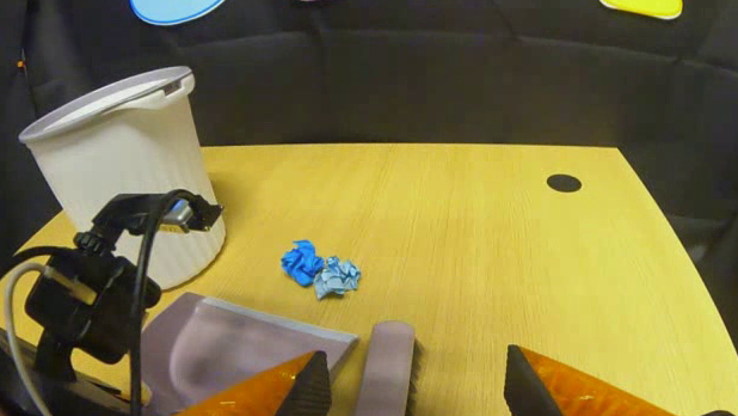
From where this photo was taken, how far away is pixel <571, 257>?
Roughly 371 millimetres
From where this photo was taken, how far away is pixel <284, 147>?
Roughly 708 millimetres
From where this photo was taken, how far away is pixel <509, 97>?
Roughly 561 millimetres
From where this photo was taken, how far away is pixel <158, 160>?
Roughly 340 millimetres
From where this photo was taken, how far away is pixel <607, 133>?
Roughly 547 millimetres
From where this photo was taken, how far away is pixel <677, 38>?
Roughly 403 millimetres
